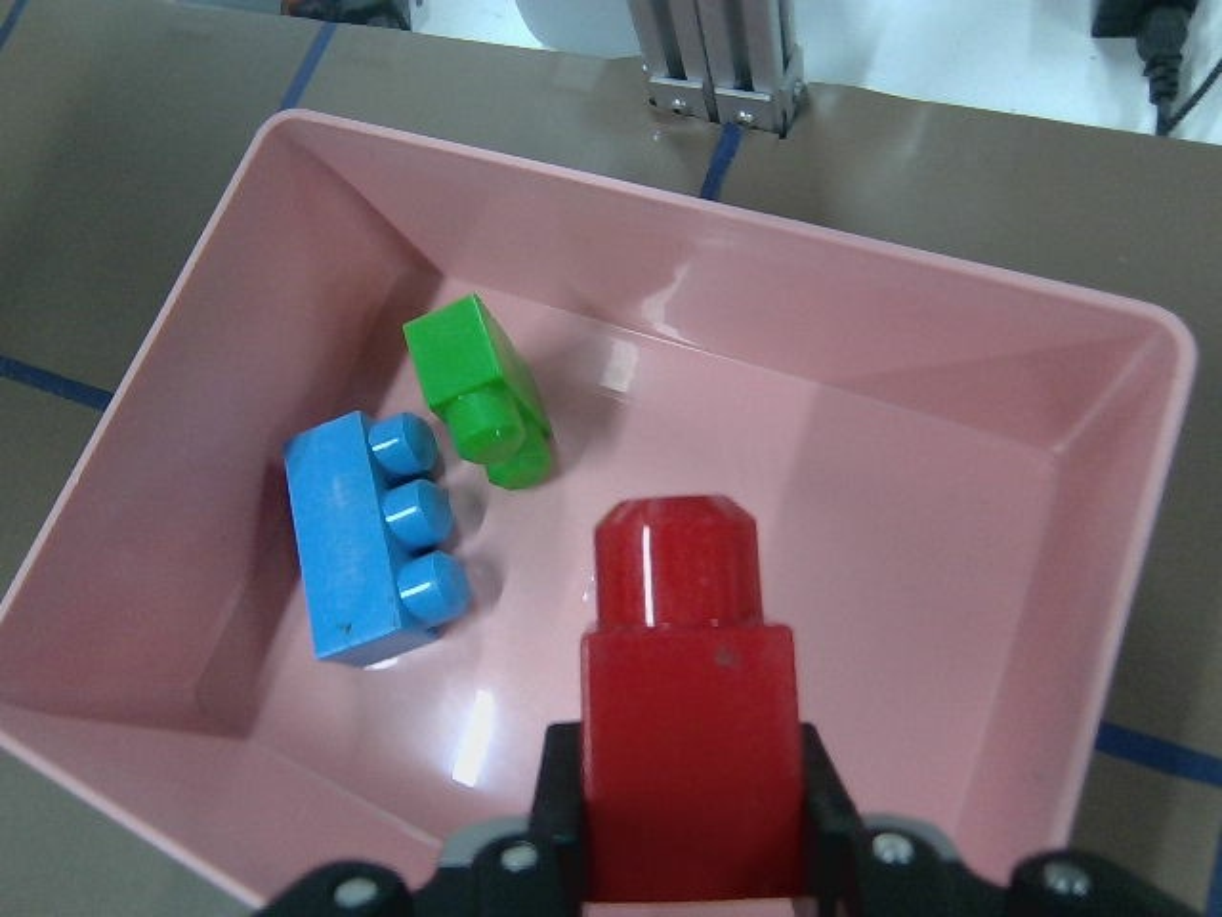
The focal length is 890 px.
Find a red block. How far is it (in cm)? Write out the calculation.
Position in the image: (690, 692)
Edge pixels: (585, 703), (795, 694)
Size in the image = √((795 − 585)² + (703 − 694)²) = 210 px
Real size ≈ 3.1 cm
Distance = focal length × real size / size in the image = 890 × 3.1 / 210 = 13.1 cm
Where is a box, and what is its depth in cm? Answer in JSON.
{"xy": [940, 430], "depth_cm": 34.2}
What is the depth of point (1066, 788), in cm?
22.9
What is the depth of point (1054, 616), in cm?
28.4
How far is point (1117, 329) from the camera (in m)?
0.25
